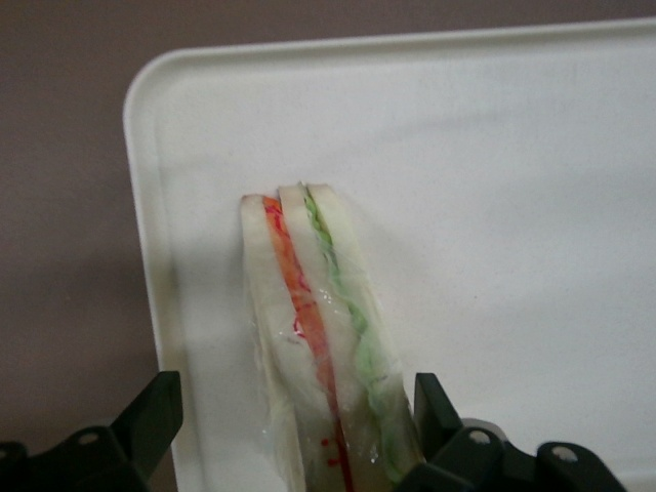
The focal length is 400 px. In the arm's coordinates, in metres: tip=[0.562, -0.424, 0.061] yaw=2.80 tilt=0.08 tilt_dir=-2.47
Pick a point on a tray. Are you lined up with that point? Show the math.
Tray: pixel (486, 156)
Going straight down, the gripper lands at: (301, 378)
Error right in the image: about 0.101 m
Error up in the image: about 0.096 m
Image right, in the arm's axes = (cos(yaw), sin(yaw)) = (cos(2.80), sin(2.80)) = (-0.942, 0.335)
Image up, in the arm's axes = (-sin(yaw), cos(yaw)) = (-0.335, -0.942)
Move = error right * image right + error up * image up = 0.101 * (-0.942, 0.335) + 0.096 * (-0.335, -0.942) = (-0.127, -0.057) m
Goal = tip + move = (0.562, -0.424) + (-0.127, -0.057) = (0.435, -0.481) m
Distance to move = sqrt((-0.127)^2 + (-0.057)^2) = 0.139 m
Lined up (within 0.02 m)? 0.139 >= 0.02, so no
